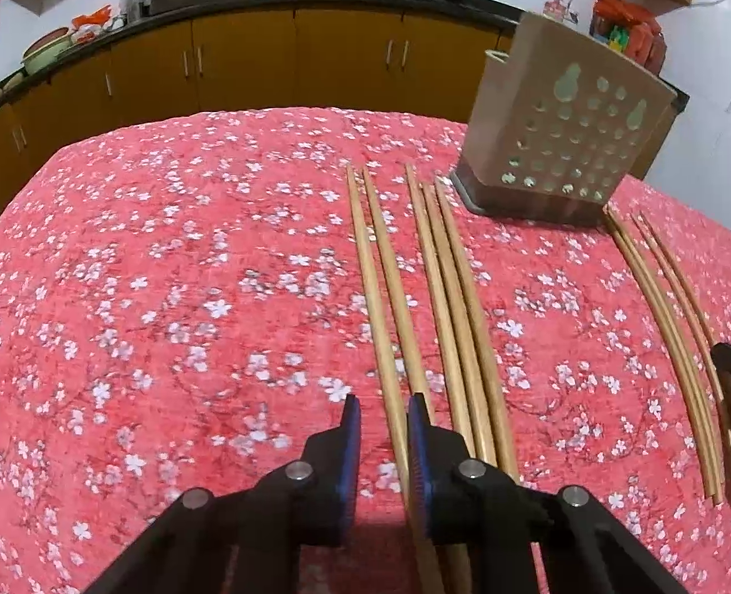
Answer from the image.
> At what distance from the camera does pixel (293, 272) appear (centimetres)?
17.5
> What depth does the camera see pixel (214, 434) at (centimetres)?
11.9
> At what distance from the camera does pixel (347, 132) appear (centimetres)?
28.6
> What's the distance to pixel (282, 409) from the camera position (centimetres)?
12.9
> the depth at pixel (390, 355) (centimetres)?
14.9
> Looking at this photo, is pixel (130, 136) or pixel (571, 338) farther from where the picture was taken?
pixel (130, 136)
